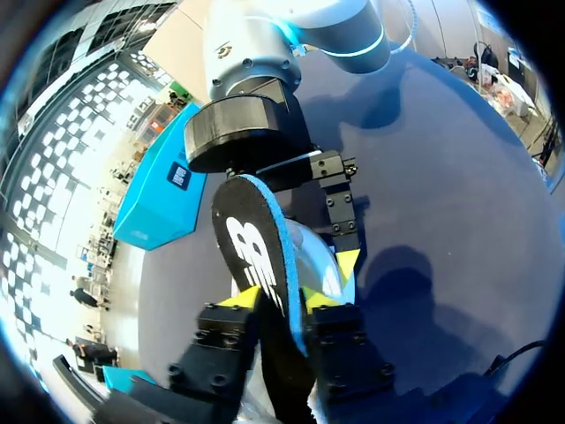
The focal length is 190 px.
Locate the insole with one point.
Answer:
[255, 256]

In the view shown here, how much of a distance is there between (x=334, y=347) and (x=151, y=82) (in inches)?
305.30

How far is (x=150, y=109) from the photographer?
8.312 ft

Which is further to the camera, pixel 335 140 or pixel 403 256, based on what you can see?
pixel 335 140

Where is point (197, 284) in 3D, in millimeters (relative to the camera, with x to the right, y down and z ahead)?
(-150, 122, 295)

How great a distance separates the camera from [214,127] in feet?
0.28

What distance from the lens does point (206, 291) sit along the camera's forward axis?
10.91 inches

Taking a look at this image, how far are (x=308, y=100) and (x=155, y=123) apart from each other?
144.40 inches

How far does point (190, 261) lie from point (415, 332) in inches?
14.82

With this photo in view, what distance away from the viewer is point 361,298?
160 mm

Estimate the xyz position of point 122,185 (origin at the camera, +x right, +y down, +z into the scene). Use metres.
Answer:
(-6.009, -1.158, 5.100)

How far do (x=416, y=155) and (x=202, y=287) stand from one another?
1.244 ft

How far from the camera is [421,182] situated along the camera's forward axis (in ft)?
0.55

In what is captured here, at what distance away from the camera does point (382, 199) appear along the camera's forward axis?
0.619 feet

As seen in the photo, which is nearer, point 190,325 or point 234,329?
point 234,329

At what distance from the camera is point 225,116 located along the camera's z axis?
8.4 cm

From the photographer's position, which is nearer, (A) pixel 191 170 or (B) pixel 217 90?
(A) pixel 191 170

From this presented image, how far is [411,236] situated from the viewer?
0.511 ft
